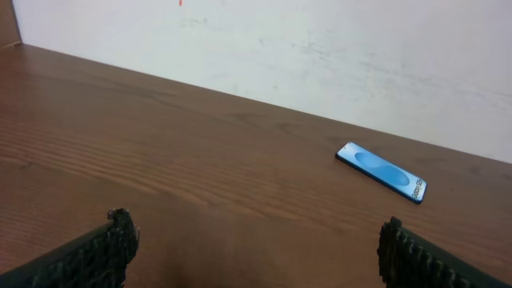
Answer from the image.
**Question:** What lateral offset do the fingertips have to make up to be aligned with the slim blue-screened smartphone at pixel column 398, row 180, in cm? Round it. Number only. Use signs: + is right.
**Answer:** 24

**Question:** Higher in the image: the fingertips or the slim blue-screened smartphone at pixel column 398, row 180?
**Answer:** the slim blue-screened smartphone at pixel column 398, row 180

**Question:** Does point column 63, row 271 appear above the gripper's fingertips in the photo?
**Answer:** no

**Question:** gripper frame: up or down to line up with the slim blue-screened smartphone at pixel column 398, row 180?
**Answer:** down

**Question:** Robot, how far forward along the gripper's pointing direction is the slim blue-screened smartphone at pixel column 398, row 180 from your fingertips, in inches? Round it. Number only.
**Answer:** 12

